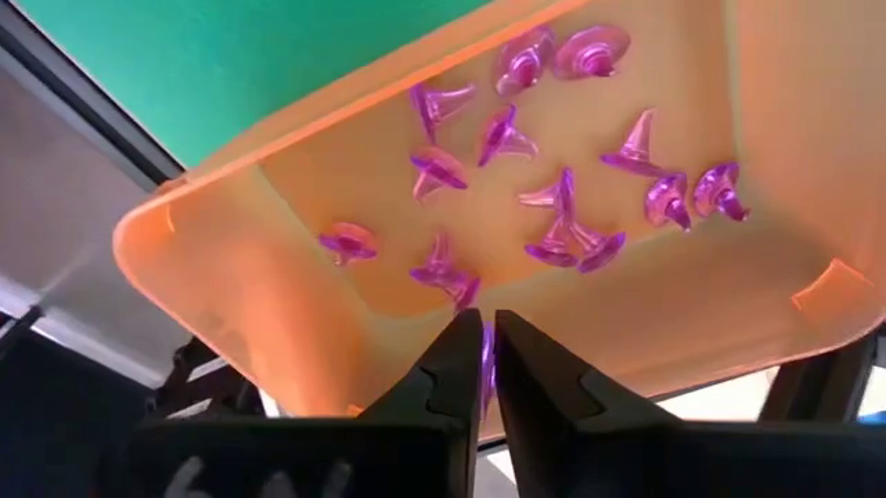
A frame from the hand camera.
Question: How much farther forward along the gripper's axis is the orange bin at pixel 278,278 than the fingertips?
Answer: 2.7 inches.

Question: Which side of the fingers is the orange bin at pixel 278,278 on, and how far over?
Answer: Roughly 3.1 inches to the left.

